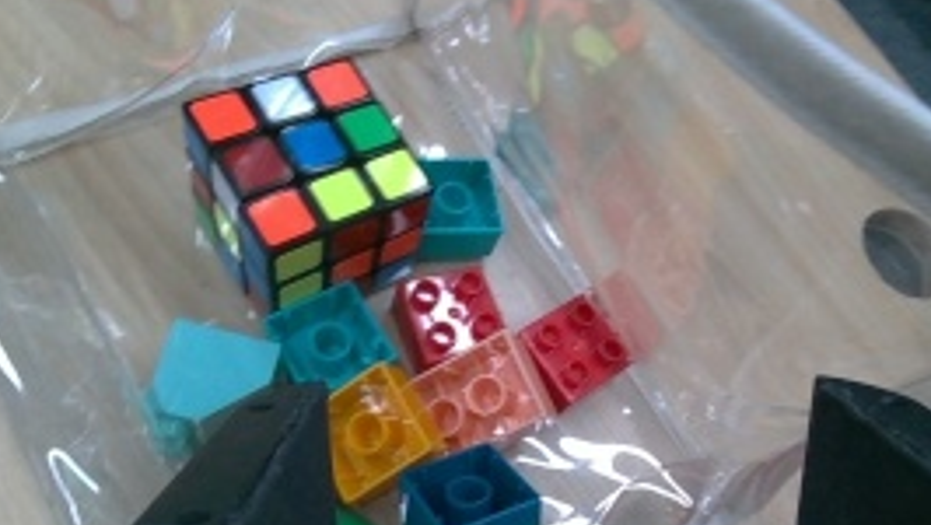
How broad is the puzzle cube at <309, 173>?
Answer: 2.5 inches
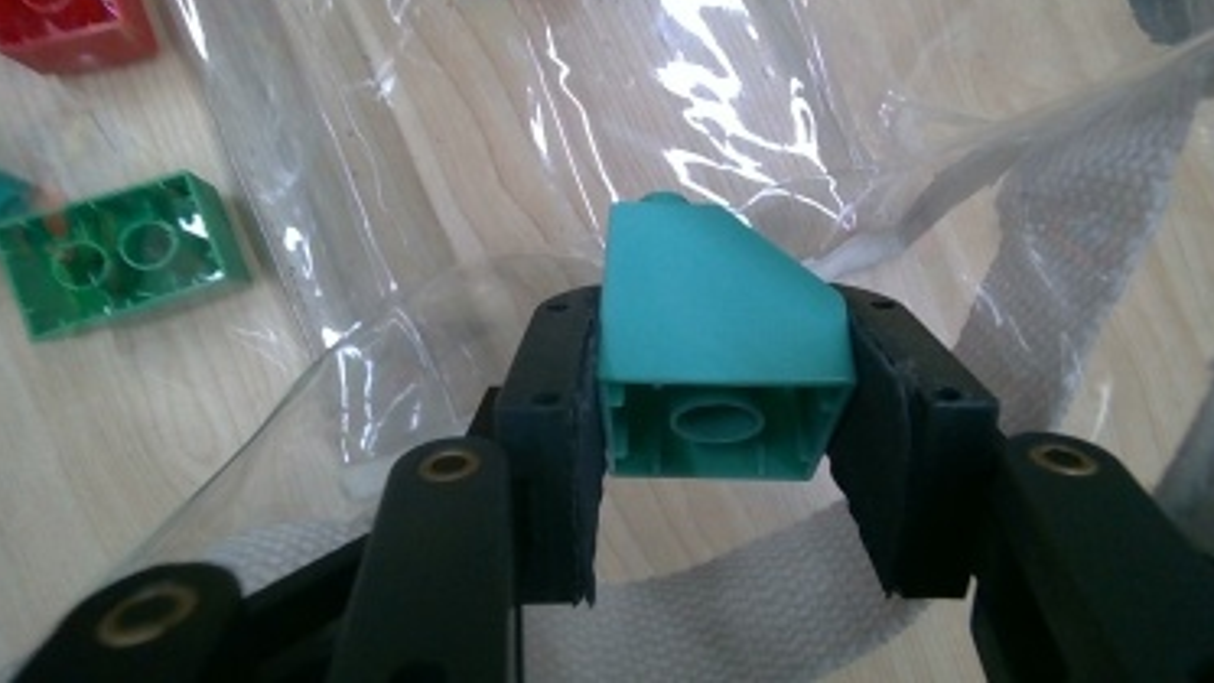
How broad is the green brick at <131, 252>?
Answer: 1.3 inches
